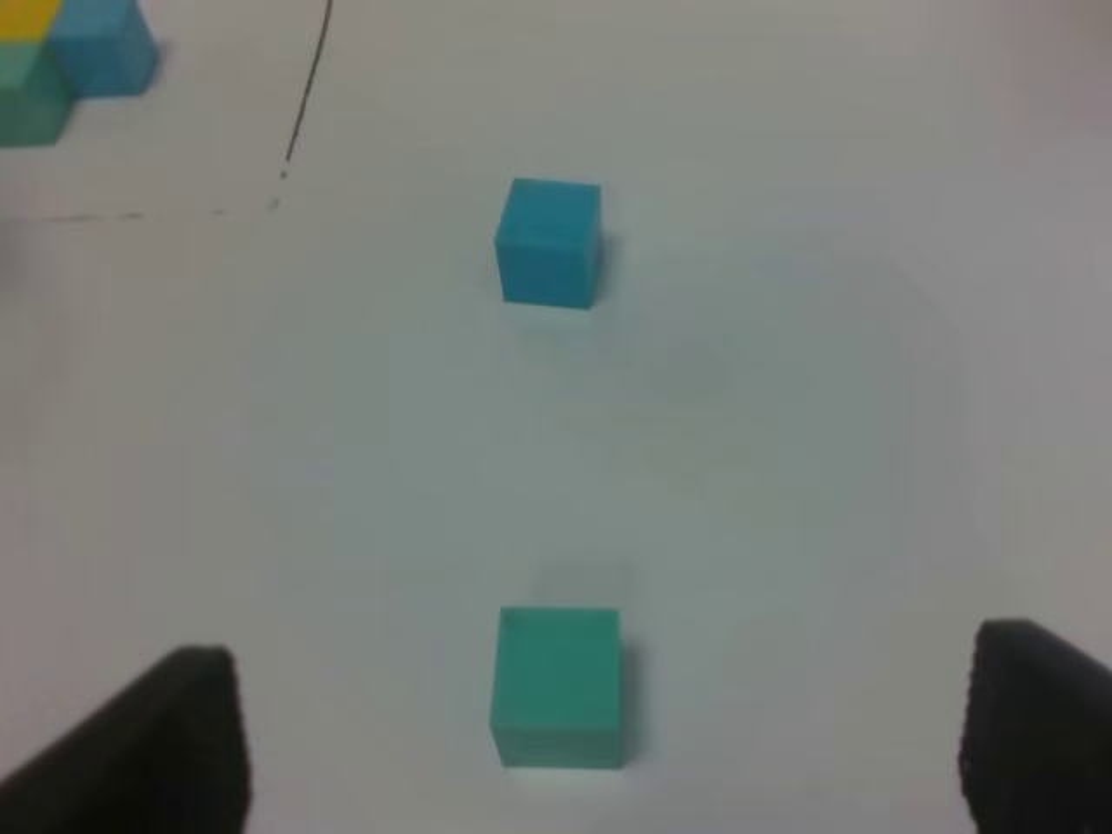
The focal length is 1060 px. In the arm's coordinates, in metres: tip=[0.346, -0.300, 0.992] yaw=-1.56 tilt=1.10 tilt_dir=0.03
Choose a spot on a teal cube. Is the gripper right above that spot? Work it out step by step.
Teal cube: pixel (556, 687)
Where the gripper would land: below the image
Gap right in the image ≈ -0.004 m
Gap up in the image ≈ 0.088 m
Image right, in the arm's axes = (cos(yaw), sin(yaw)) = (cos(-1.56), sin(-1.56)) = (0.011, -1.000)
Image up, in the arm's axes = (-sin(yaw), cos(yaw)) = (1.000, 0.011)
Move = gap right · image right + gap up · image up = -0.004 · (0.011, -1.000) + 0.088 · (1.000, 0.011) = (0.088, 0.005) m
Goal = tip + move = (0.346, -0.300) + (0.088, 0.005) = (0.434, -0.295) m
Distance to move = √(0.088² + 0.005²) = 0.088 m
Lined up (within 0.02 m)? 0.088 ≥ 0.02, so no
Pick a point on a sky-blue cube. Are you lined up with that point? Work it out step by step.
Sky-blue cube: pixel (551, 240)
Where the gripper would land: below the image
Gap right in the image ≈ -0.003 m
Gap up in the image ≈ 0.276 m
Image right, in the arm's axes = (cos(yaw), sin(yaw)) = (cos(-1.56), sin(-1.56)) = (0.011, -1.000)
Image up, in the arm's axes = (-sin(yaw), cos(yaw)) = (1.000, 0.011)
Move = gap right · image right + gap up · image up = -0.003 · (0.011, -1.000) + 0.276 · (1.000, 0.011) = (0.276, 0.006) m
Goal = tip + move = (0.346, -0.300) + (0.276, 0.006) = (0.622, -0.294) m
Distance to move = √(0.276² + 0.006²) = 0.276 m
Lined up (within 0.02 m)? 0.276 ≥ 0.02, so no
